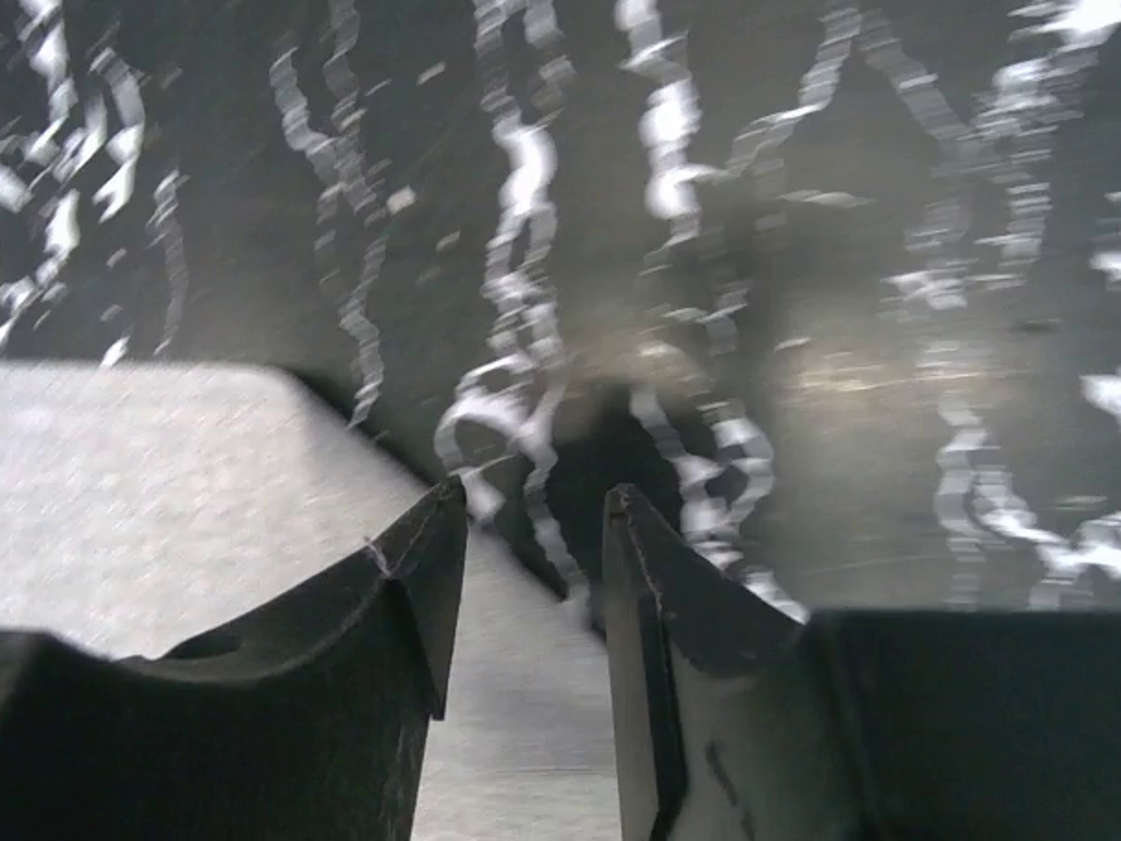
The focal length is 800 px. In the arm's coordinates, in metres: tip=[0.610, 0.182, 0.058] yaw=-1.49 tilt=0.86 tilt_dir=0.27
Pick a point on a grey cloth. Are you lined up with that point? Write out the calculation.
Grey cloth: at (89, 504)
Spot straight below the gripper: (569, 477)
Offset right in the image ≈ -0.129 m
Offset up in the image ≈ -0.010 m
Image right, in the arm's axes = (cos(yaw), sin(yaw)) = (cos(-1.49), sin(-1.49)) = (0.081, -0.997)
Image up, in the arm's axes = (-sin(yaw), cos(yaw)) = (0.997, 0.081)
Move = offset right × image right + offset up × image up = -0.129 × (0.081, -0.997) + (-0.010) × (0.997, 0.081) = (-0.020, 0.128) m
New position = tip + move = (0.610, 0.182) + (-0.020, 0.128) = (0.590, 0.310) m
Length of the move = √((-0.020)² + 0.128²) = 0.130 m
Lined up (within 0.02 m)? 0.130 ≥ 0.02, so no
